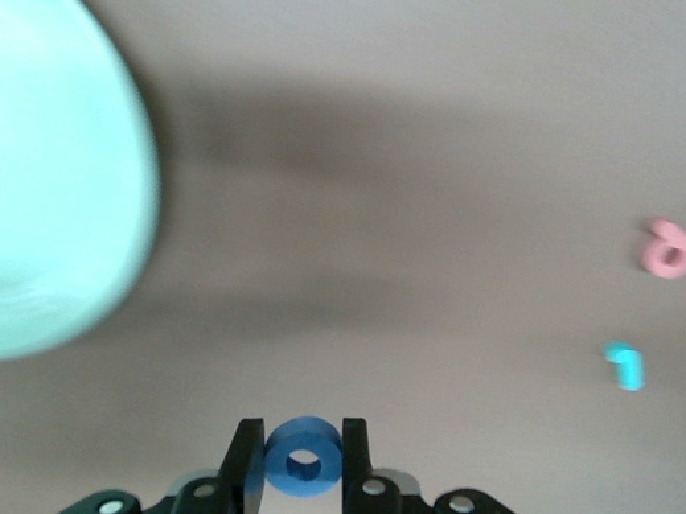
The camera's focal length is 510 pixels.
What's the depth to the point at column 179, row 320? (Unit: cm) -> 27.3
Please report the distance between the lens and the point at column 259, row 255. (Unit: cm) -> 26.0
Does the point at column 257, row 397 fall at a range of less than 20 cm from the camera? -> no
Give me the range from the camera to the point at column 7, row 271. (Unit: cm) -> 24.6
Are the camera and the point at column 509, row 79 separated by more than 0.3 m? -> no
